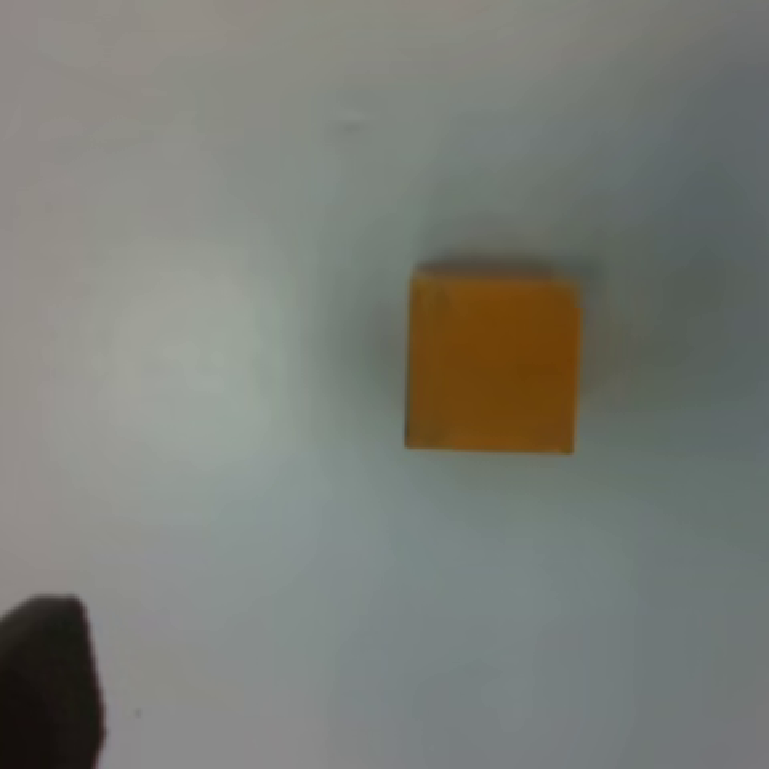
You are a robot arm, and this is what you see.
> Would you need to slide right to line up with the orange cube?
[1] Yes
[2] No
[1]
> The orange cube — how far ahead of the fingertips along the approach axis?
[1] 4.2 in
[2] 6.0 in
[1]
